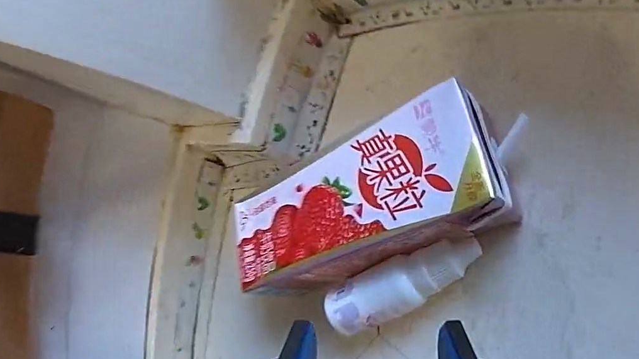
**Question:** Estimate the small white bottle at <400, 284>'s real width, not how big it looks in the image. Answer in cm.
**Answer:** About 2.3cm.

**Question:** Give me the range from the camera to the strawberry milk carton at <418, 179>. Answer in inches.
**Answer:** About 5.3in.

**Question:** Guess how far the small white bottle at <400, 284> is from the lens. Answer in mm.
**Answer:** About 155mm.

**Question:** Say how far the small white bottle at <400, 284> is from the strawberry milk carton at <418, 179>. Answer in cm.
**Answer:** About 4.5cm.

